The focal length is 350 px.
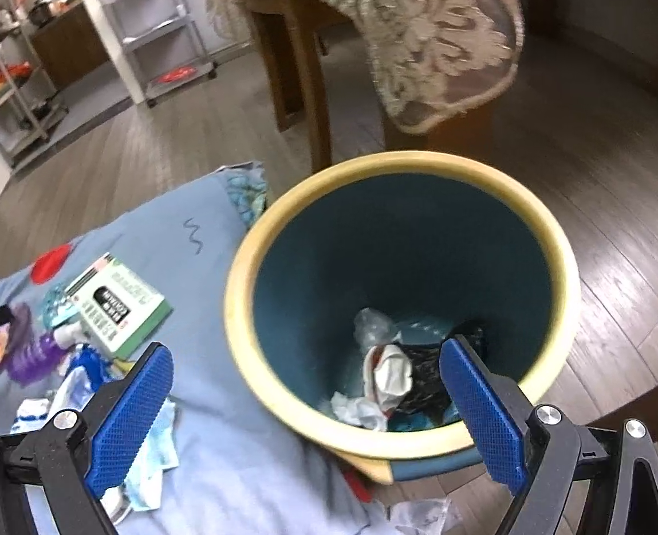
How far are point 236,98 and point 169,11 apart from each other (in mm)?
657

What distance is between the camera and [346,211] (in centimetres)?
33.6

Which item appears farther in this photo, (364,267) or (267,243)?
(364,267)

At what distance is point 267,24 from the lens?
0.68m

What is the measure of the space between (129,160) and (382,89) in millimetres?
1042

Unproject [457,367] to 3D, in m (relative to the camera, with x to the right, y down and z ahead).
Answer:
(0.040, 0.031, 0.101)

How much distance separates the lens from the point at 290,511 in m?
0.18

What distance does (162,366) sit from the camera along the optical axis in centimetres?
10.2

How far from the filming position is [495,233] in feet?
0.96

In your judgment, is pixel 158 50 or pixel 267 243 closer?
pixel 267 243

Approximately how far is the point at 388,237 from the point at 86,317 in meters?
0.32

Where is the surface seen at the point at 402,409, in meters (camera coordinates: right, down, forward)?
(0.078, 0.149, 0.343)

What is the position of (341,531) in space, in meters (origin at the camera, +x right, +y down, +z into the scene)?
(0.011, 0.171, 0.181)

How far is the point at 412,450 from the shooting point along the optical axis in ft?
0.55

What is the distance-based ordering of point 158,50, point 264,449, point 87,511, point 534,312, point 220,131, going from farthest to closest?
point 158,50, point 220,131, point 534,312, point 264,449, point 87,511

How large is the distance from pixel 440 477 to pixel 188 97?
1.49m

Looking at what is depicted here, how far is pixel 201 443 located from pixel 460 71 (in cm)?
34.4

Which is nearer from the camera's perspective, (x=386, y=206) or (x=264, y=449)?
(x=264, y=449)

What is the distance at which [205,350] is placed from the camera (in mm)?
262

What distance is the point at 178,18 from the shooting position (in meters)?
1.08

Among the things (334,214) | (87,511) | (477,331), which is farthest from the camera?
(477,331)

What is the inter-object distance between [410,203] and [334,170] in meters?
0.08

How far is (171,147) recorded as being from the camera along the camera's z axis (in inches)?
39.46
